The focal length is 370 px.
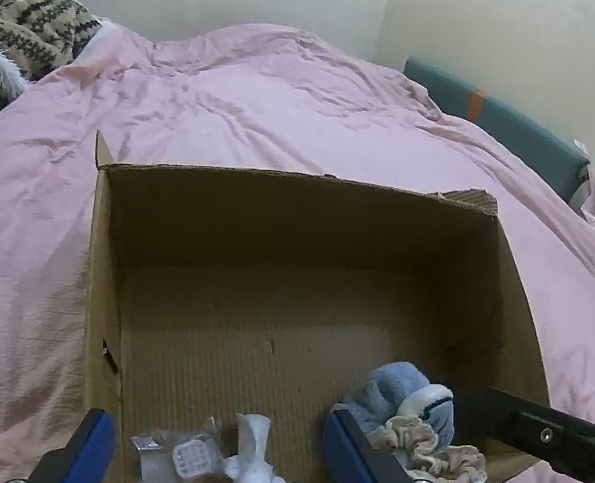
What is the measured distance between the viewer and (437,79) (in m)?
1.38

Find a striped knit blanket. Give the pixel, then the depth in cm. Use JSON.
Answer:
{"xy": [6, 32], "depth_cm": 40.8}

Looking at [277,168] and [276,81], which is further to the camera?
[276,81]

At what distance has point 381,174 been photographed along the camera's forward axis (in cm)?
68.2

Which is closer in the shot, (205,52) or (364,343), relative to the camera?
(364,343)

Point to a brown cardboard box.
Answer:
(103,328)

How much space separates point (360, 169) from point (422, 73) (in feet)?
3.55

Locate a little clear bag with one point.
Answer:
[173, 463]

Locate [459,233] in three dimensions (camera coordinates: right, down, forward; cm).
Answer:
(13.3, -1.2, 28.6)

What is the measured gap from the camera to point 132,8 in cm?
124.6

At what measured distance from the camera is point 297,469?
214 millimetres

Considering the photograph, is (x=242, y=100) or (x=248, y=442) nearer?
(x=248, y=442)

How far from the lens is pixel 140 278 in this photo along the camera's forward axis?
0.25m

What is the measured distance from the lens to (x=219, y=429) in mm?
212

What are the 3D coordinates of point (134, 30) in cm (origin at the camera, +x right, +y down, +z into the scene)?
(-61.9, -94.5, 130.6)

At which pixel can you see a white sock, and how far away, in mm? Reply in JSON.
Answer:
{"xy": [260, 476], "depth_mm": 179}

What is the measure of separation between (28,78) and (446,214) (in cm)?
70.2

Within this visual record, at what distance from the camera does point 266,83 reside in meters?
1.13

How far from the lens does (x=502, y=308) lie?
26.1 centimetres

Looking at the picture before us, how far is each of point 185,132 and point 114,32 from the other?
497mm

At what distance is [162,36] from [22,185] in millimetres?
1343
